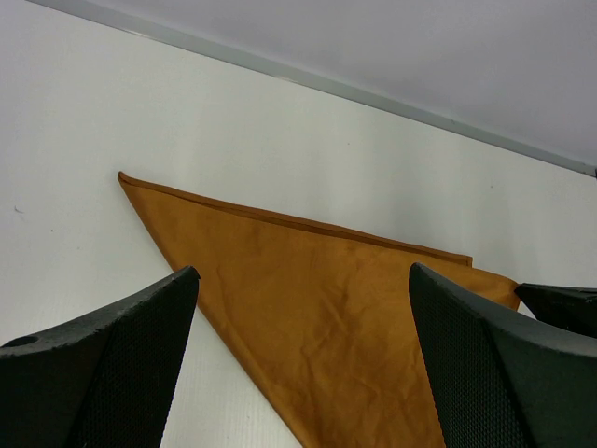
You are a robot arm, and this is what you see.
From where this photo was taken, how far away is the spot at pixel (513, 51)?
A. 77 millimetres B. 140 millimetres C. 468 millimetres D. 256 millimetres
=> C
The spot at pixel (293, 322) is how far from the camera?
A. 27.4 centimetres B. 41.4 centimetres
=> B
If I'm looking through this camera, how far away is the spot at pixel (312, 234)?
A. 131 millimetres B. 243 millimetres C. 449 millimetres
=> C
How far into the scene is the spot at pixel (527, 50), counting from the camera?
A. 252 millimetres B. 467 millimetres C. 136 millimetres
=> B
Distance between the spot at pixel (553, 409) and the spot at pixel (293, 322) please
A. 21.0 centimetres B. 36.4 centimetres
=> B
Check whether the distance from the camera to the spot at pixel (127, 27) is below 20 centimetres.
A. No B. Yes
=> A
